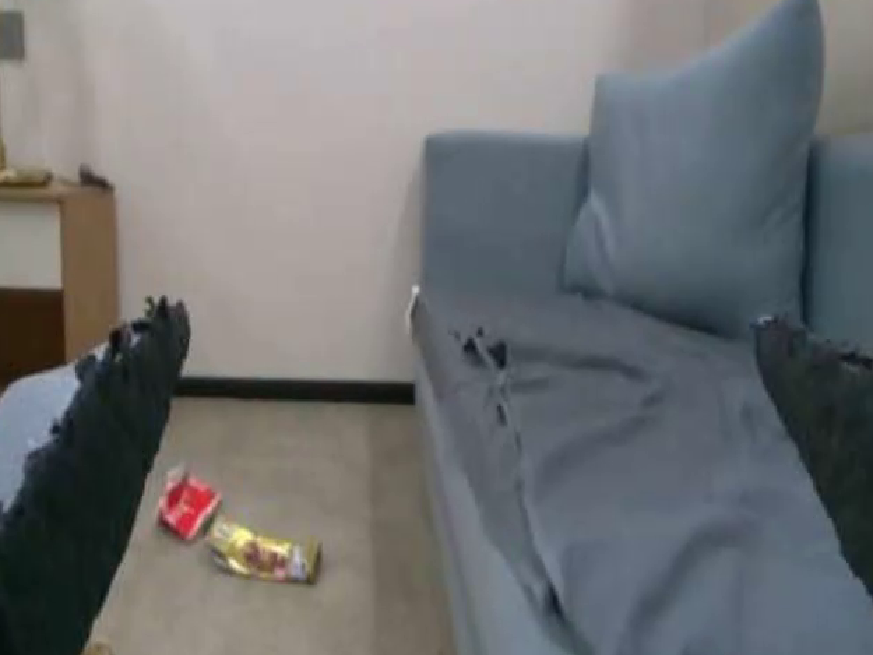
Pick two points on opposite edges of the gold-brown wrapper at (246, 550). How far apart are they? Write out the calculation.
True span ≈ 19.6 cm
Edge pixels: (207, 540), (317, 569)
Apparent span = √((317 − 207)² + (569 − 540)²) = 114 px
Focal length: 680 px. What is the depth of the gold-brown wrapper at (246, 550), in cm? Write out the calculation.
Distance = focal length × true span ÷ apparent span = 680 × 19.6 ÷ 114 = 116.9 cm
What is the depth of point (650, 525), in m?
0.540
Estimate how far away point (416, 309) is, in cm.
151.1
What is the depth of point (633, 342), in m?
1.110
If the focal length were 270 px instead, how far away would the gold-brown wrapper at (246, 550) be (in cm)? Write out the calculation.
Distance = focal length × true span ÷ apparent span = 270 × 19.6 ÷ 114 = 46.4 cm
